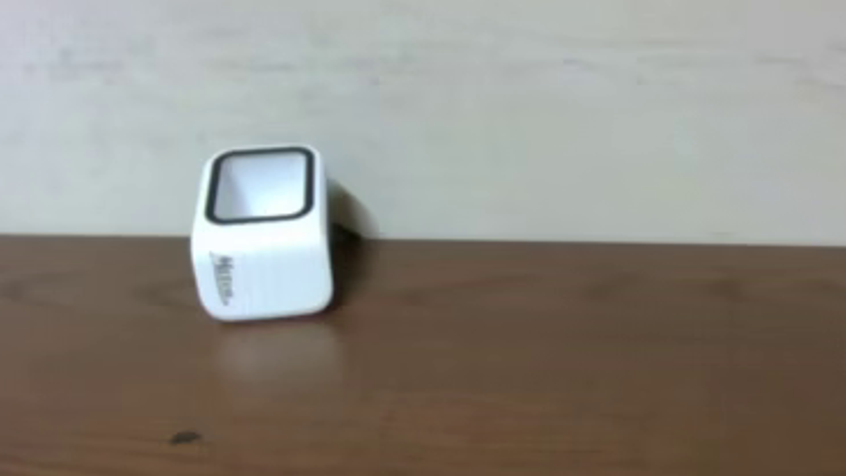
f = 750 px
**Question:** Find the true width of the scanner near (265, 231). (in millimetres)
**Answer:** approx. 86 millimetres

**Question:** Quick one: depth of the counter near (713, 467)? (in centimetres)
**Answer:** approx. 37.0 centimetres

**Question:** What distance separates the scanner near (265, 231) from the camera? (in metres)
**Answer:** approx. 0.483 metres

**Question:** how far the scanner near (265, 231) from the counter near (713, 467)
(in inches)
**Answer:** approx. 12.4 inches

